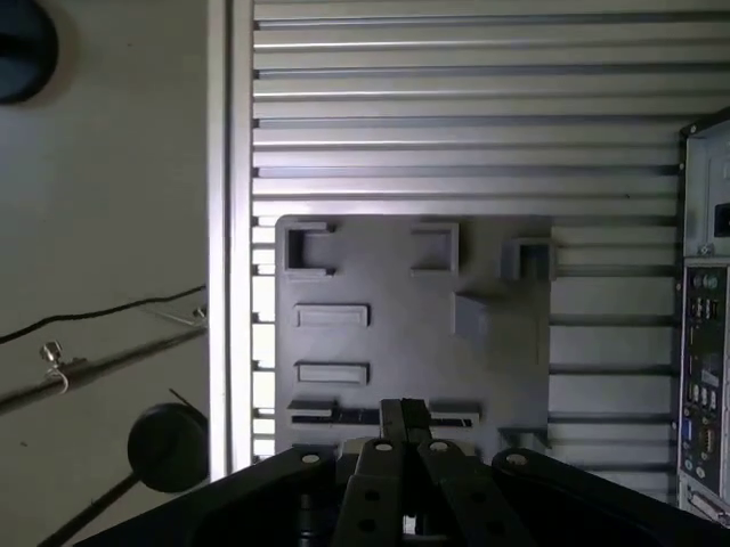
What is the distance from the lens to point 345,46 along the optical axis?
358 mm

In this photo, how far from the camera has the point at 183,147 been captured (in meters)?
1.162

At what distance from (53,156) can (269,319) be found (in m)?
1.153

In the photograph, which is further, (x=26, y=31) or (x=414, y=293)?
(x=26, y=31)

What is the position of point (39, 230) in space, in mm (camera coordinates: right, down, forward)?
(-871, -127, 1189)

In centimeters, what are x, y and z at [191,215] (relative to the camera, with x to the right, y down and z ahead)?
(-45.3, -16.2, 116.7)

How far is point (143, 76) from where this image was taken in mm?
1161

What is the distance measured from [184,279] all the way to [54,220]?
388 millimetres

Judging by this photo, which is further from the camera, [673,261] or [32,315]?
[32,315]

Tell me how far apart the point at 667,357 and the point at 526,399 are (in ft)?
0.383

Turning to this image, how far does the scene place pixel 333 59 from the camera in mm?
359

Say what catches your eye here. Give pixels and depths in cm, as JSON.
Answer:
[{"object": "grey fixture tray", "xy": [399, 286], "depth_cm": 35.5}]

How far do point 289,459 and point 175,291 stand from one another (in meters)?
1.168

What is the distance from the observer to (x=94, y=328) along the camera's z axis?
1192mm

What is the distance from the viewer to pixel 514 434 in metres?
0.351

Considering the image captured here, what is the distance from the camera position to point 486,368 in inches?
13.96

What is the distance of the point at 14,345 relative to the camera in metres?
1.208
